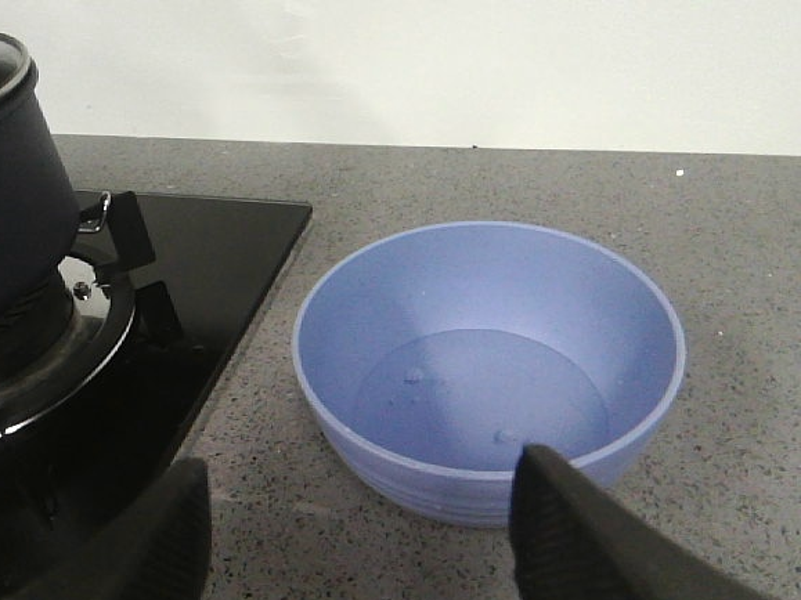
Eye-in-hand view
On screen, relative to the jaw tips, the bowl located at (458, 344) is higher.
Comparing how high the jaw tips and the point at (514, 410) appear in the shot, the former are lower.
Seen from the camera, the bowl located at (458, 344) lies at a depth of 33.6 centimeters.
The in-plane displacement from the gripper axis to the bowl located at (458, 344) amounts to 5.0 centimeters right and 6.0 centimeters down.
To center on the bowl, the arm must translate right.
